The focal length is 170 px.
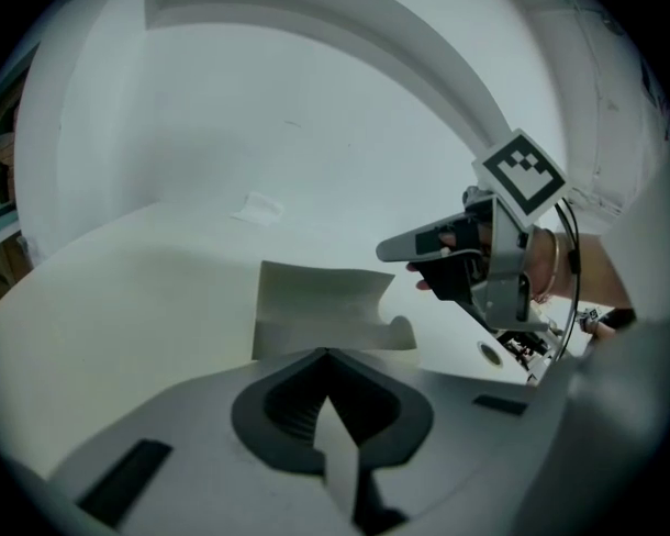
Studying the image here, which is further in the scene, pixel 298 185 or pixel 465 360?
pixel 298 185

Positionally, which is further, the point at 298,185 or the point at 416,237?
the point at 298,185

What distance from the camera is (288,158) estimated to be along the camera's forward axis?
1.321 feet

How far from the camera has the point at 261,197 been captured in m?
0.433

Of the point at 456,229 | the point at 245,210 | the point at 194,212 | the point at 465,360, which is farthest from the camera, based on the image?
the point at 245,210

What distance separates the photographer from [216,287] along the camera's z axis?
17.5 centimetres

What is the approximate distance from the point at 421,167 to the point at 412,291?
1.607ft

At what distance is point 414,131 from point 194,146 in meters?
0.685

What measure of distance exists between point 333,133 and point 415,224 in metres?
0.477

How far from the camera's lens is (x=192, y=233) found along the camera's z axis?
0.834ft

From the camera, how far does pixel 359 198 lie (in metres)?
0.528

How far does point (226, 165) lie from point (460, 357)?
66.3cm

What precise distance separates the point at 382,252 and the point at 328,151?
0.410 metres

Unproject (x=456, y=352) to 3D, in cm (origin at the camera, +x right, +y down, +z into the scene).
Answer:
(19.4, 13.4, 21.4)

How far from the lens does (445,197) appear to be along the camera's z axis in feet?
2.073

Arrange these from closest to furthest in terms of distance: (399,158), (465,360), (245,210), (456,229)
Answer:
(456,229)
(465,360)
(245,210)
(399,158)

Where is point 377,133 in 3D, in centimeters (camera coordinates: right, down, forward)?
(13.4, -42.2, 42.9)

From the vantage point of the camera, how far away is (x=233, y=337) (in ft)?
0.435

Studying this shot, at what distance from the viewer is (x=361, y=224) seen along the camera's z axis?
0.581 metres

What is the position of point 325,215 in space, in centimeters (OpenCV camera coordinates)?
(-3.0, -17.1, 52.5)

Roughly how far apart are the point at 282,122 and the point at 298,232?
30.9 cm

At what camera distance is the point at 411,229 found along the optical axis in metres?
0.661

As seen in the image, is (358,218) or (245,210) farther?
(358,218)
